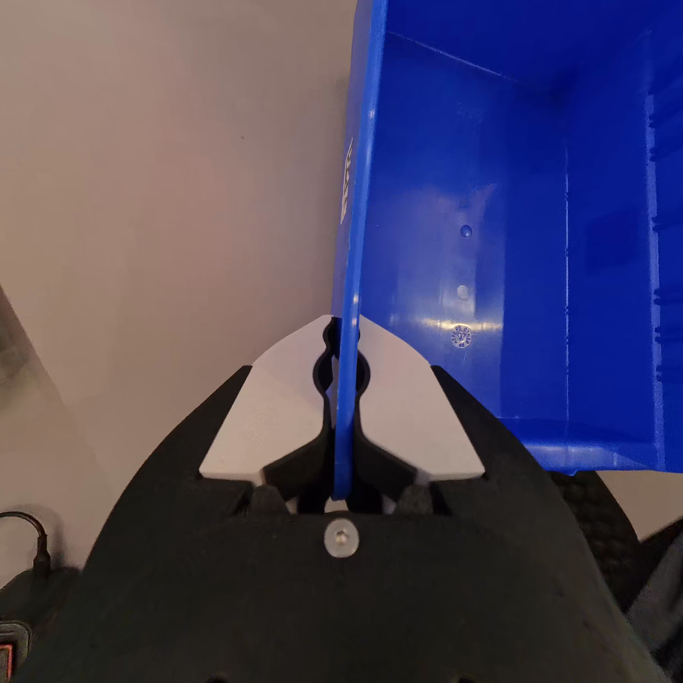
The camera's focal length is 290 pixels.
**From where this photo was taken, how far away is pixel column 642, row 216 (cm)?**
Depth: 17.8 cm.

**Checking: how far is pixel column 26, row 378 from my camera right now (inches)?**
9.1 in, roughly.

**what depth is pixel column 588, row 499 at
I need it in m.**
0.245 m from the camera.

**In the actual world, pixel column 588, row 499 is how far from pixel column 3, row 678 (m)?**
Somewhere around 0.447 m.

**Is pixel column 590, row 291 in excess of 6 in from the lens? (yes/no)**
Yes

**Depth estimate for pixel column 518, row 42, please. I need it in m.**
Roughly 0.195 m from the viewpoint.

